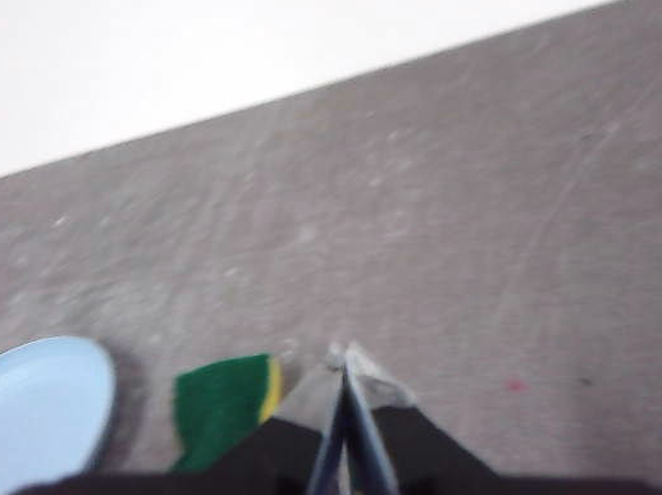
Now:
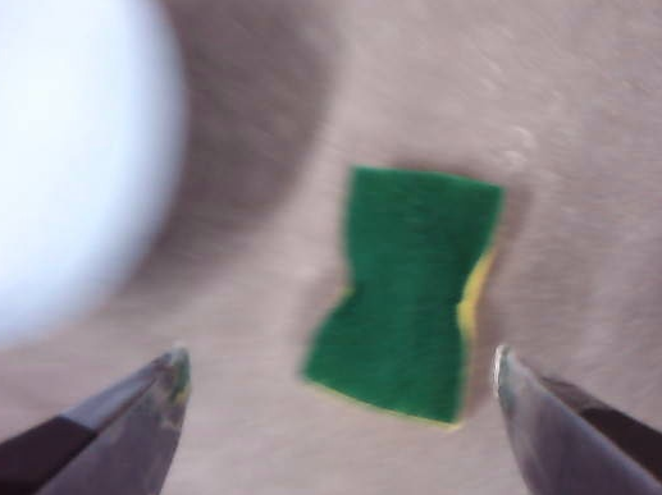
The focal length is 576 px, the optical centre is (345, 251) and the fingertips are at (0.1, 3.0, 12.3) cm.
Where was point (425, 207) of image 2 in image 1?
[222, 378]
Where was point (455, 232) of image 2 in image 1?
[243, 384]
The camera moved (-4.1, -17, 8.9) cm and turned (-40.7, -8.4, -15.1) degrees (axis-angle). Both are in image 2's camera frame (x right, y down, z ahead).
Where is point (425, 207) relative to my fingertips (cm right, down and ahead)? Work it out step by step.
Same point in image 1: (222, 378)
Lens distortion: small
Without the rotation = (222, 378) rotated by (40.7, 8.4, 15.1) degrees = (329, -83)
Parallax in y = -83 − 207 = -290 px
Pixels from centre = -83 − 251 = -334 px
Depth = (focal length × move down − pixels from centre × move ahead) / parallax = (576 × (-17) − (-334) × 8.9) / (-290) = (-9792 − (-2972.6)) / (-290) = -6819.4 / (-290) = 23.5 cm
Right of the camera = (x − centre x) × depth / focal length = (425 − 345) × 23.5 / 576 = 3.3 cm
Down from the camera = (y − centre y) × depth / focal length = (207 − 251) × 23.5 / 576 = -1.8 cm
Offset = (right, down, depth) − fingertips = (3.3, -1.8, 23.5) − (0.1, 3.0, 12.3) = (3.2, -4.8, 11.2) cm
If I closed now, would that point be between the fingertips? no
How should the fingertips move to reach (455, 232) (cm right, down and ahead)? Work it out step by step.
Same point in image 1: (243, 384)
Lens distortion: small
Without the rotation = (243, 384) rotated by (40.7, 8.4, 15.1) degrees = (350, -70)
Parallax in y = -70 − 232 = -302 px
Pixels from centre = -70 − 251 = -321 px
Depth = (focal length × move down − pixels from centre × move ahead) / parallax = (576 × (-17) − (-321) × 8.9) / (-302) = (-9792 − (-2856.9)) / (-302) = -6935.1 / (-302) = 23.0 cm
Right of the camera = (x − centre x) × depth / focal length = (455 − 345) × 23.0 / 576 = 4.4 cm
Down from the camera = (y − centre y) × depth / focal length = (232 − 251) × 23.0 / 576 = -0.8 cm
Offset = (right, down, depth) − fingertips = (4.4, -0.8, 23.0) − (0.1, 3.0, 12.3) = (4.3, -3.8, 10.7) cm
If I closed now, would that point be between the fingertips? no
